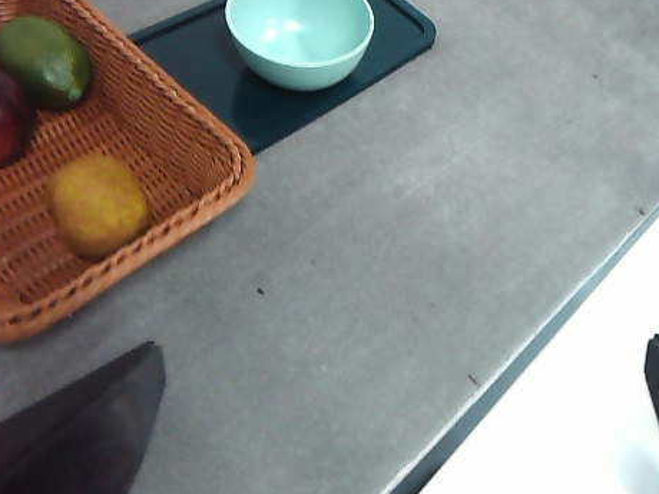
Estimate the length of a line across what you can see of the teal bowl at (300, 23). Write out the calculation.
Real span ≈ 12.2 cm
Edges: (228, 28), (373, 28)
Span in the image = 373 − 228 = 145 px
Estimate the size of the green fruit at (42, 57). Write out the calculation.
Real span ≈ 7.2 cm
Edges: (8, 23), (81, 96)
Span in the image = √((81 − 8)² + (96 − 23)²) = 103 px
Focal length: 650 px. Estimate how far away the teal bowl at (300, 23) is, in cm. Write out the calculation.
Distance from the camera = focal length × real span / span in the image = 650 × 12.2 / 145 = 54.7 cm
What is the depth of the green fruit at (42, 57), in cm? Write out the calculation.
Distance from the camera = focal length × real span / span in the image = 650 × 7.2 / 103 = 45.4 cm
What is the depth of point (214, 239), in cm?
46.8
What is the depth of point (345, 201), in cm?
50.6
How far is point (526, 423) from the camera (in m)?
0.43
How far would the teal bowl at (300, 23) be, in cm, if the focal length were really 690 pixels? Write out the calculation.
Distance from the camera = focal length × real span / span in the image = 690 × 12.2 / 145 = 58.1 cm
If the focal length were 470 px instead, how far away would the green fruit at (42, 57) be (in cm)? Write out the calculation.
Distance from the camera = focal length × real span / span in the image = 470 × 7.2 / 103 = 32.9 cm
